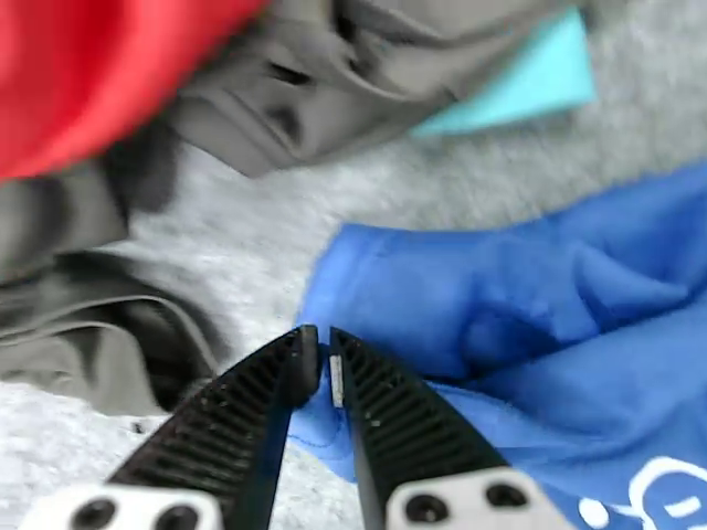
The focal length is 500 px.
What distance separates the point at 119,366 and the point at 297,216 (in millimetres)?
82

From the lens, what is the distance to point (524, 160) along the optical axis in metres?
0.159

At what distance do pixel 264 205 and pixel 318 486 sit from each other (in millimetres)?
118

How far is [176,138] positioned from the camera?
0.158 m

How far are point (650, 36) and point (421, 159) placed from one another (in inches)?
2.89

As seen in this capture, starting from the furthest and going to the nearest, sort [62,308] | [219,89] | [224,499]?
[62,308] → [219,89] → [224,499]

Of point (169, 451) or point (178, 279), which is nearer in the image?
point (169, 451)

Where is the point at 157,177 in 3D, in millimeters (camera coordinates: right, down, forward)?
(-59, -26, 162)

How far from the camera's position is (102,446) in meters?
0.205

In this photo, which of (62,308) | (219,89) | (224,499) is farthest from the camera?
(62,308)

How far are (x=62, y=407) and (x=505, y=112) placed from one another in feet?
0.639

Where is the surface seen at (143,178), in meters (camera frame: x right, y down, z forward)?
(-0.064, -0.026, 0.163)

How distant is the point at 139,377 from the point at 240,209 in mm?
68

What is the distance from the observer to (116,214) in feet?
0.540

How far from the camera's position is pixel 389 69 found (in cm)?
12.8

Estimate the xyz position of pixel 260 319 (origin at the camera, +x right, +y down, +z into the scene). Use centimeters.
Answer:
(-2.9, 2.2, 17.8)

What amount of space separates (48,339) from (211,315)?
0.185 feet

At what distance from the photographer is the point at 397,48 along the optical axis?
0.126 metres

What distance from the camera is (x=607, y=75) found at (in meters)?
0.150

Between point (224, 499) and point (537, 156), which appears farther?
point (537, 156)

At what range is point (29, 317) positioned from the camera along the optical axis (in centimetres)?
17.2

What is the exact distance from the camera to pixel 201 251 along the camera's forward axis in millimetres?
170

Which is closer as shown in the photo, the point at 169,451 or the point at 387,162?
the point at 169,451
